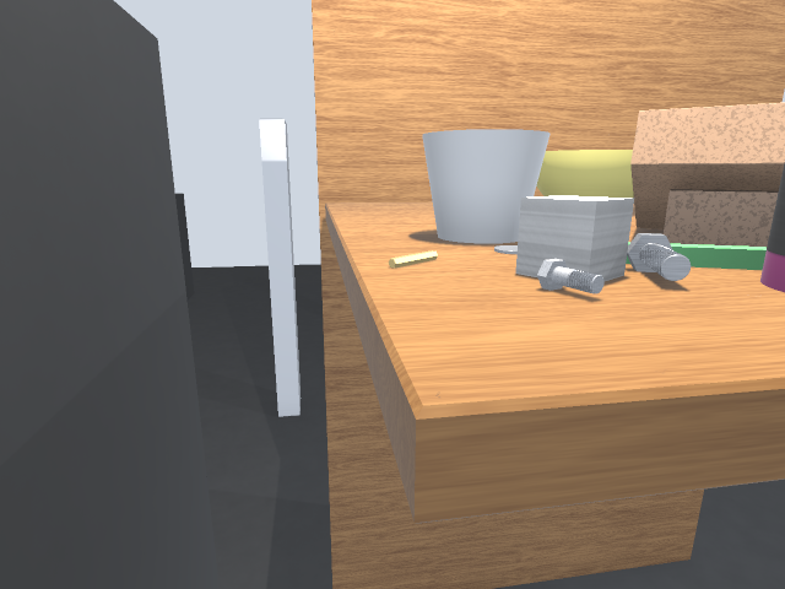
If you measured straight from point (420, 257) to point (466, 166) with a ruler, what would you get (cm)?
9 centimeters
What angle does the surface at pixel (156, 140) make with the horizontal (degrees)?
90°
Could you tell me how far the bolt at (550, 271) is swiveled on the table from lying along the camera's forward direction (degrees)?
31°
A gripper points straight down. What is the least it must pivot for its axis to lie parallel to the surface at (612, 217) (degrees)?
0°
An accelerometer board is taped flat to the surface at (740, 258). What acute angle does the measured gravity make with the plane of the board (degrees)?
0°
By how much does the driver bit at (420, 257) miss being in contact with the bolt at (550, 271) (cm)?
7 centimeters
